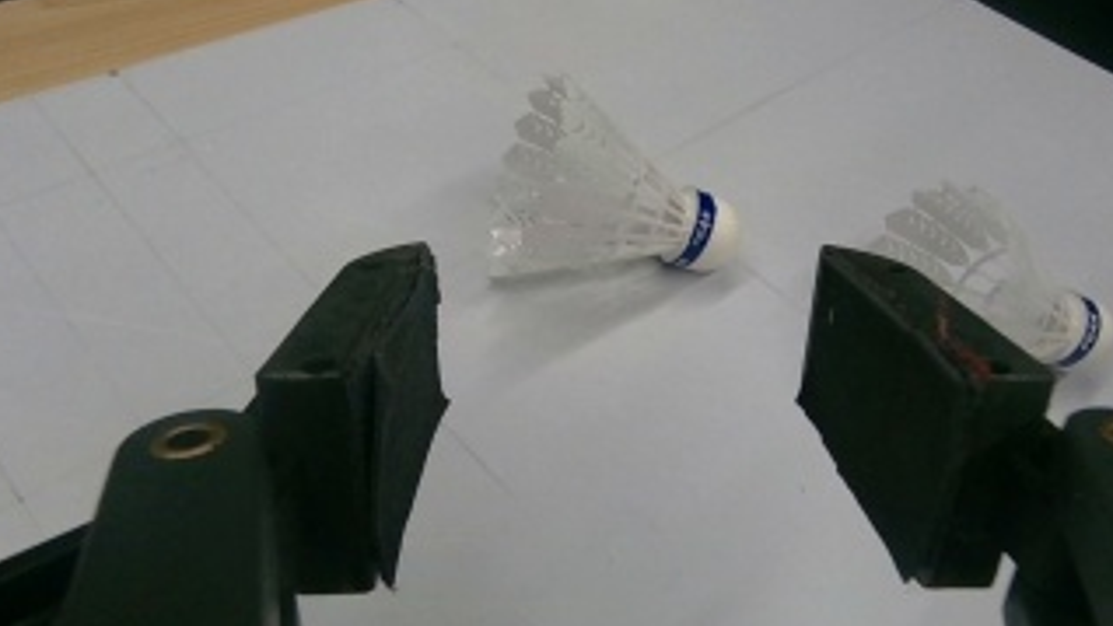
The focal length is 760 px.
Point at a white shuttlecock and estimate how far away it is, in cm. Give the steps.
Location: (953, 239)
Endpoints: (907, 206), (1112, 341)
Span in the image = √((1112 - 907)² + (341 - 206)²) = 245 px
Real span ≈ 7.6 cm
Depth = focal length · real span / span in the image = 760 · 7.6 / 245 = 23.6 cm
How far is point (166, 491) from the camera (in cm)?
6.7
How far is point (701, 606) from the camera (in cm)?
18.8
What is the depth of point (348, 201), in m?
0.256
